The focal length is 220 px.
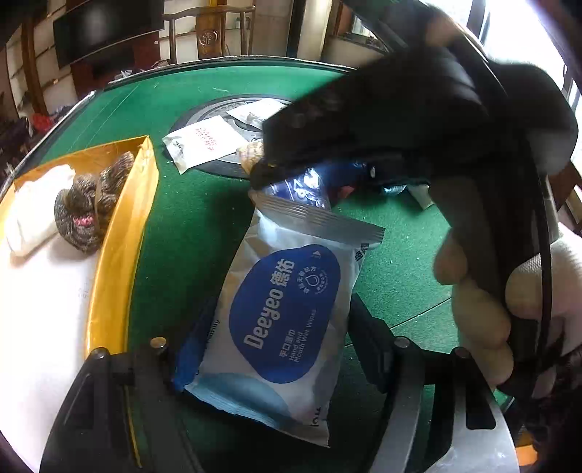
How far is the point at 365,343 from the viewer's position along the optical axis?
81mm

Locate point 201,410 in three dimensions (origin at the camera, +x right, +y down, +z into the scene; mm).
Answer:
(-42, 91, 89)

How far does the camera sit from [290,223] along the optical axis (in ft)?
0.403

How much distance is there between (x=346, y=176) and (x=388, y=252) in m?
0.071

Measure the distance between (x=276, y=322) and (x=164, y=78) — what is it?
606 millimetres

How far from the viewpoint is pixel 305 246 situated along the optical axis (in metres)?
0.115

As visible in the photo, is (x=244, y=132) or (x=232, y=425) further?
(x=244, y=132)

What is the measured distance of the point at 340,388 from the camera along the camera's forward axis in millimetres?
105

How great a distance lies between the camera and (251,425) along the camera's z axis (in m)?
0.088

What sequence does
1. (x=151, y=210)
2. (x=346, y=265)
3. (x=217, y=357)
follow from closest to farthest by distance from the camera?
(x=217, y=357), (x=346, y=265), (x=151, y=210)

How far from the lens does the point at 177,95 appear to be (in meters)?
0.314

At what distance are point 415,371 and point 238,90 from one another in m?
0.430

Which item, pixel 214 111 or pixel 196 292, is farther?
pixel 214 111

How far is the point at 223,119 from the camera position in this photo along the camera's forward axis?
0.816 ft

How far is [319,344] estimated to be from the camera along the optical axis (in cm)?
9.1

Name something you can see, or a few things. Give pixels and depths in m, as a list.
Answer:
- blue oval label [291,291]: 0.102 m
- green felt tabletop [189,218]: 0.161 m
- shallow yellow cardboard tray [120,226]: 0.111 m

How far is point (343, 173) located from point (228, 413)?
0.526 ft

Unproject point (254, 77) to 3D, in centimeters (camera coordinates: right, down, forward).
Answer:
(-5.6, -35.4, 39.4)
